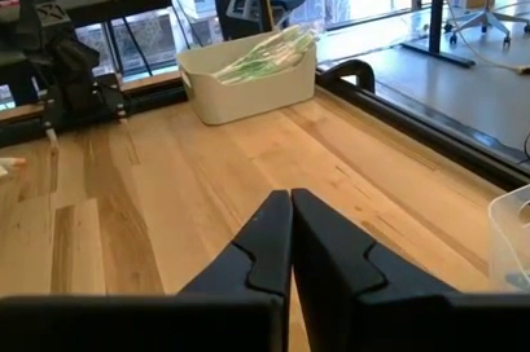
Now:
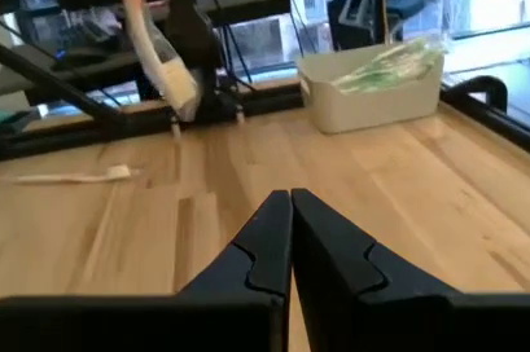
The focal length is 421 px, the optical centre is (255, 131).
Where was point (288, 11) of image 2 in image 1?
[170, 4]
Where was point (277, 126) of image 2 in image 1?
[162, 122]
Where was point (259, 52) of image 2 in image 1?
[151, 48]
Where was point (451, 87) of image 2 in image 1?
[325, 72]
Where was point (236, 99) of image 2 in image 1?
[117, 97]
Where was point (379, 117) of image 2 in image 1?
[261, 105]
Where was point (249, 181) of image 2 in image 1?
[133, 182]
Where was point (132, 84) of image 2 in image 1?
[1, 90]
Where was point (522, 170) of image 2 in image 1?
[388, 143]
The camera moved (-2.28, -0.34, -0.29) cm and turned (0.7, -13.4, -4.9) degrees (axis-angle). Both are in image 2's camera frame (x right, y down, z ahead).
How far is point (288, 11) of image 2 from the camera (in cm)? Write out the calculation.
Same point in image 1: (170, 4)
Lens distortion: small
Corrected for the turn = (170, 4) rotated by (-0.7, 13.4, 4.9) degrees = (280, 9)
Shift in x = 280 - 288 = -8 px, too small to triangulate
Depth by eye ~ 111.6 cm
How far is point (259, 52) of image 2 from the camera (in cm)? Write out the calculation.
Same point in image 1: (151, 48)
Lens distortion: small
Corrected for the turn = (151, 48) rotated by (-0.7, 13.4, 4.9) degrees = (258, 51)
Shift in x = 258 - 259 = -1 px, too small to triangulate
Depth by eye ~ 380.0 cm
